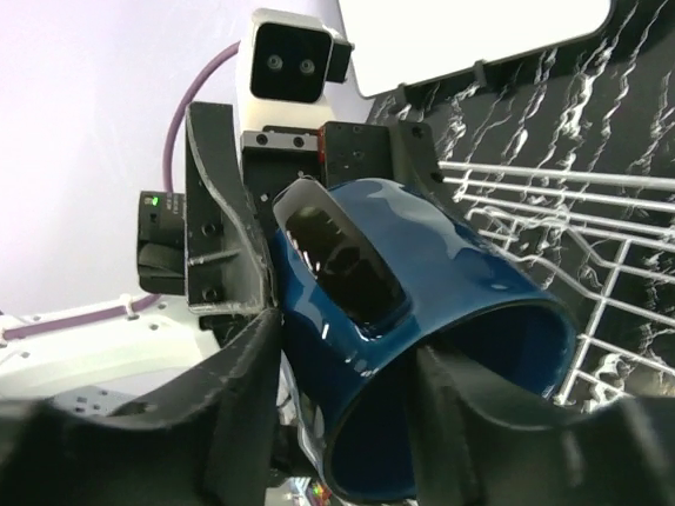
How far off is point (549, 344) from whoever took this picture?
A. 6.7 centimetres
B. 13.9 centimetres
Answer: B
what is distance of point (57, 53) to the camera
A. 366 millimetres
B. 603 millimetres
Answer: B
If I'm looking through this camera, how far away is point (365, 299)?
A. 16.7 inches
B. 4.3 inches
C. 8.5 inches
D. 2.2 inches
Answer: B
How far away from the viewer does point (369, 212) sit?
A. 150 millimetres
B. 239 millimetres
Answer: A
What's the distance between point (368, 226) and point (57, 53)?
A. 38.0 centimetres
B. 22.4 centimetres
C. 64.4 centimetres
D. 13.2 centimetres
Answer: C
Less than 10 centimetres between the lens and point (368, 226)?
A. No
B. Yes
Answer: A
